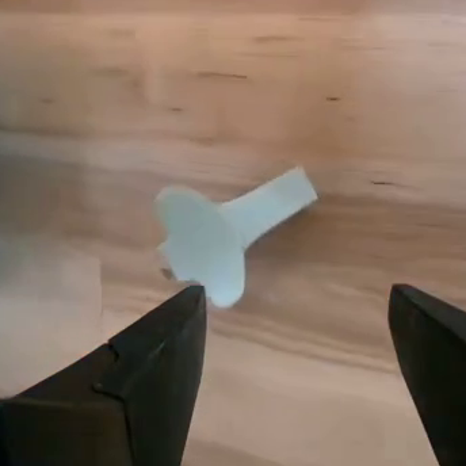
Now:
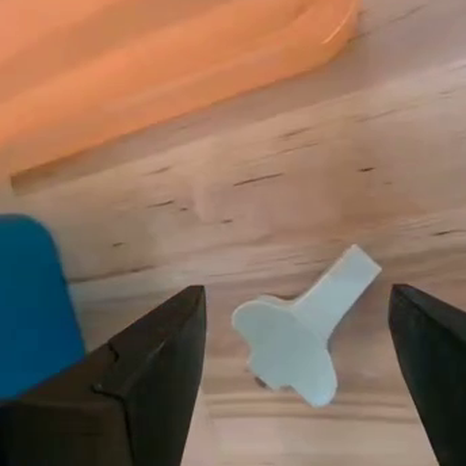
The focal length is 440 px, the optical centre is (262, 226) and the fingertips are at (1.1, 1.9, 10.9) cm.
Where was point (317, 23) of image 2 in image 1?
out of view
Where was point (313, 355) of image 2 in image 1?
[230, 256]
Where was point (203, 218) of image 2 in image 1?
[151, 99]
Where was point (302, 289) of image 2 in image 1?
[234, 195]
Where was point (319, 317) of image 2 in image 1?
[245, 222]
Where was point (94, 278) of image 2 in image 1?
[10, 129]
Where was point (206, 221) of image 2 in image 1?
[153, 103]
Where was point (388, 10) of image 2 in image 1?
out of view
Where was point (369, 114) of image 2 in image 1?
[356, 43]
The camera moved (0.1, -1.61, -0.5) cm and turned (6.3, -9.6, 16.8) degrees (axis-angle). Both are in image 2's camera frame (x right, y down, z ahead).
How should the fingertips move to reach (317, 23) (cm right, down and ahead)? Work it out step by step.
Match in image 1: out of view, so can't triangulate
Depth by eye: about 14.6 cm
Right of the camera = (x - centre x) * depth / focal length = (317 - 262) * 14.6 / 440 = 1.8 cm
Down from the camera = (y - centre y) * depth / focal length = (23 - 226) * 14.6 / 440 = -6.7 cm
Offset = (right, down, depth) - fingertips = (1.8, -6.7, 14.6) - (1.1, 1.9, 10.9) = (0.7, -8.6, 3.7) cm
Between the fingers? no
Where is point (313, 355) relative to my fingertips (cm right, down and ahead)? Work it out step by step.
Match in image 1: (230, 256)
Lens distortion: small
Corrected for the turn = (230, 256) rotated by (-6.3, 9.6, -16.8) degrees = (320, 302)
Parallax in y = 302 - 355 = -53 px
Pixels from centre = 302 - 226 = 76 px
Depth = (focal length * move down - pixels from centre * move ahead) / parallax = (440 * (-1.61) - 76 * (-0.5)) / (-53) = (-708.4 - (-38)) / (-53) = -670.4 / (-53) = 12.6 cm
Right of the camera = (x - centre x) * depth / focal length = (313 - 262) * 12.6 / 440 = 1.5 cm
Down from the camera = (y - centre y) * depth / focal length = (355 - 226) * 12.6 / 440 = 3.7 cm
Offset = (right, down, depth) - fingertips = (1.5, 3.7, 12.6) - (1.1, 1.9, 10.9) = (0.4, 1.8, 1.7) cm
Between the fingers? no
